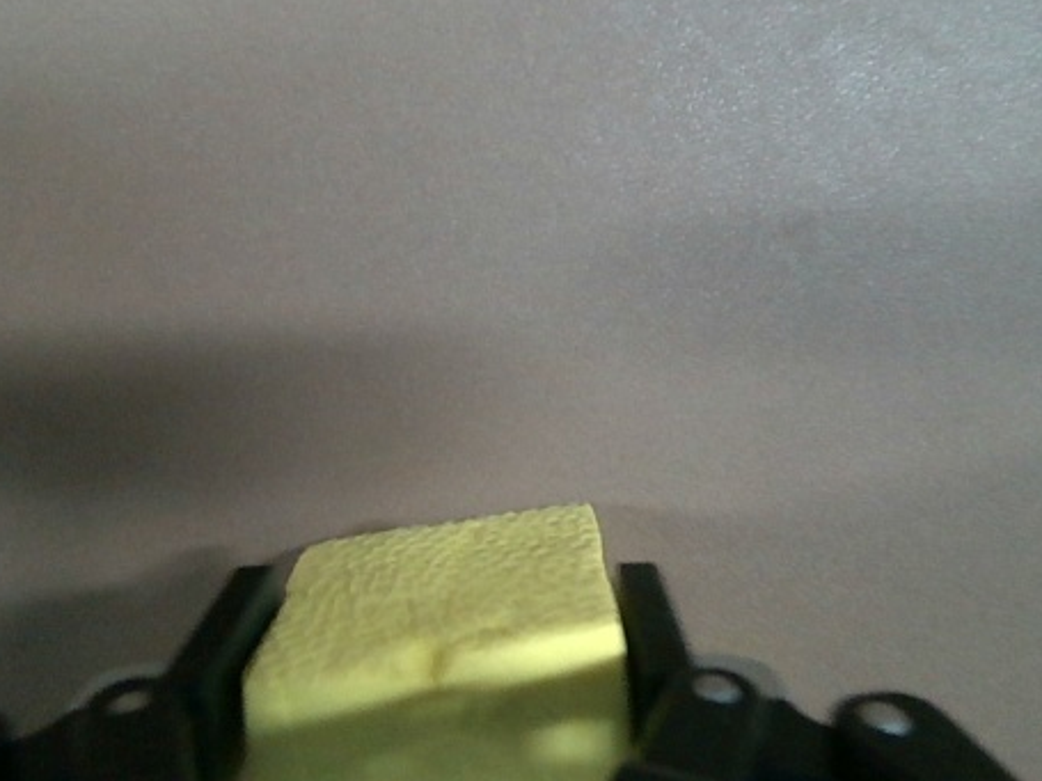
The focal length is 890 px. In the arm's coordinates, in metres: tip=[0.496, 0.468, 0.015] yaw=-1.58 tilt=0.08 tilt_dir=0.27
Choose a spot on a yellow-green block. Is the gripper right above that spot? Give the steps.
Yellow-green block: at (438, 669)
Spot straight below the gripper: (448, 596)
Offset right in the image ≈ 0.001 m
Offset up in the image ≈ 0.005 m, ignoring height (the point only appears below the landing spot because of the viewpoint)
Image right, in the arm's axes = (cos(yaw), sin(yaw)) = (cos(-1.58), sin(-1.58)) = (-0.009, -1.000)
Image up, in the arm's axes = (-sin(yaw), cos(yaw)) = (1.000, -0.009)
Move = offset right × image right + offset up × image up = 0.001 × (-0.009, -1.000) + 0.005 × (1.000, -0.009) = (0.005, -0.001) m
Goal = tip + move = (0.496, 0.468) + (0.005, -0.001) = (0.501, 0.467) m
Length of the move = √(0.005² + (-0.001)²) = 0.005 m
Lined up (within 0.02 m)? 0.005 < 0.02, so yes
